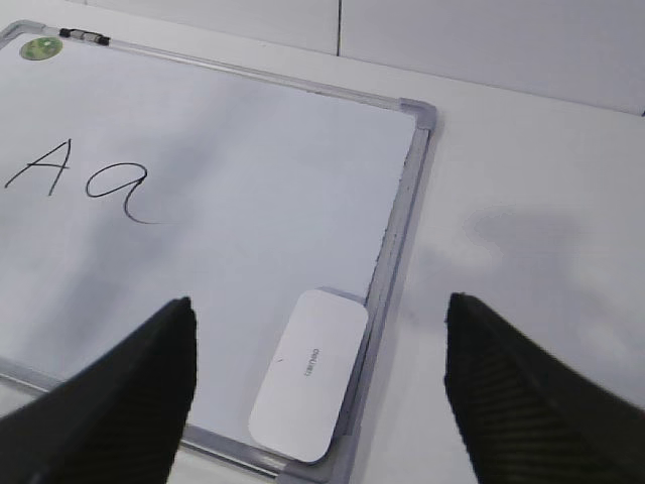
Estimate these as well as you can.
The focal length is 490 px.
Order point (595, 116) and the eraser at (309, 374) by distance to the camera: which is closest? the eraser at (309, 374)
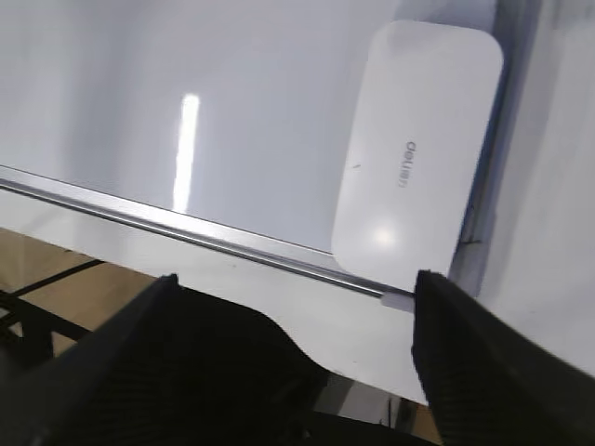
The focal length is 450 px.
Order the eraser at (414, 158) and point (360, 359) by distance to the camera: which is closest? the eraser at (414, 158)
